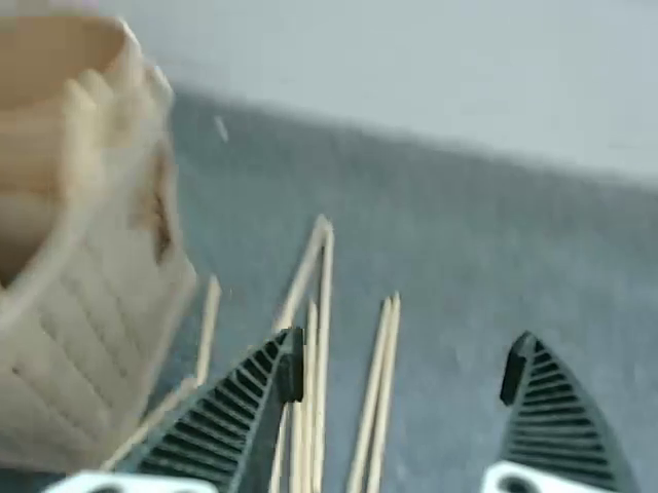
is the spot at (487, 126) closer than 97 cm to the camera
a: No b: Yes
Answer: b
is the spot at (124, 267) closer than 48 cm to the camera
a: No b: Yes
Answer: b
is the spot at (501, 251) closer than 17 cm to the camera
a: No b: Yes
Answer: a
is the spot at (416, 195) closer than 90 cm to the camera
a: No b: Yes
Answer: b
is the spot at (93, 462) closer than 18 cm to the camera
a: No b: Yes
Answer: a
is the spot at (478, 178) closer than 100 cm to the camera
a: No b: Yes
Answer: b
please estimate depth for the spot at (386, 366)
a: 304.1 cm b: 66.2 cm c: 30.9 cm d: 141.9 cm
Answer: c
